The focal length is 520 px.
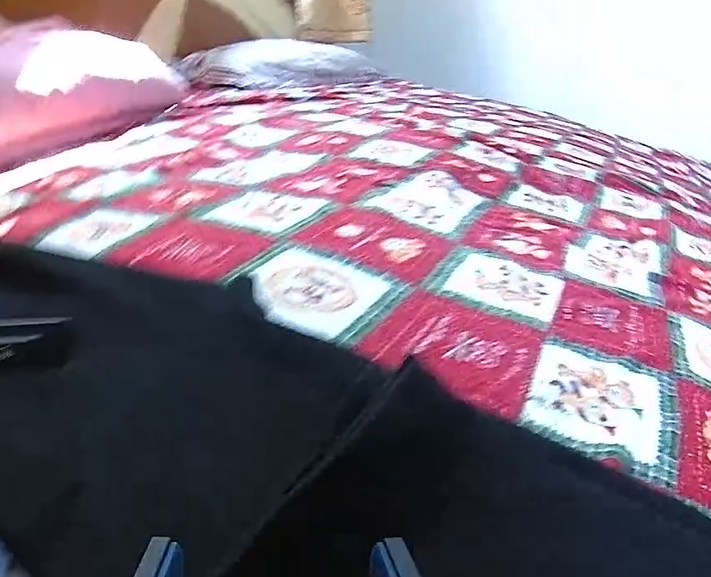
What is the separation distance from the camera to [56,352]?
0.175 meters

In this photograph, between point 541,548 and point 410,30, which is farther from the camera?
point 410,30

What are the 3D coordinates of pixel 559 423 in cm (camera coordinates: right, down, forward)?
(9.7, 5.7, 22.2)

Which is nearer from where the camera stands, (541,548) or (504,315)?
(541,548)

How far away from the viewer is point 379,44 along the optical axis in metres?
2.349

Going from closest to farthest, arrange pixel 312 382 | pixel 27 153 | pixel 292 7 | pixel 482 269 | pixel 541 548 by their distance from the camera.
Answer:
pixel 541 548
pixel 312 382
pixel 482 269
pixel 27 153
pixel 292 7

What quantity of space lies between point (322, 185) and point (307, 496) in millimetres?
381

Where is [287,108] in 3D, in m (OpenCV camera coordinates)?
(-0.113, -0.339, 0.914)

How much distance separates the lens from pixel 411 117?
0.896 meters

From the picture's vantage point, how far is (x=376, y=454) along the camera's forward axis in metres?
0.155

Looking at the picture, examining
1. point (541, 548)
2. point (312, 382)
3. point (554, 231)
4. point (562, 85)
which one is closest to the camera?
point (541, 548)

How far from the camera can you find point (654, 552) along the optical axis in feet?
0.475

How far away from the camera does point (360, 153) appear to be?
608 mm

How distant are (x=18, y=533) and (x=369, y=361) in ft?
0.523

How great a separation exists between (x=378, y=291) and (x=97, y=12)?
1.218 m

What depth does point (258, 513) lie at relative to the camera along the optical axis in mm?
159

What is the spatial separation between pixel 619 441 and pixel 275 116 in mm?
729

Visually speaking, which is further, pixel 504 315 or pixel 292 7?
pixel 292 7

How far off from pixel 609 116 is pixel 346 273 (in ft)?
7.193

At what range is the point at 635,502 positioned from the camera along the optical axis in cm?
16.2

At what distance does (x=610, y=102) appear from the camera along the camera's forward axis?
1988mm

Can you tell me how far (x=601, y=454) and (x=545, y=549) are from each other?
72 mm

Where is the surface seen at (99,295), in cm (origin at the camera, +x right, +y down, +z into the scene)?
(-13.9, -0.1, 25.9)
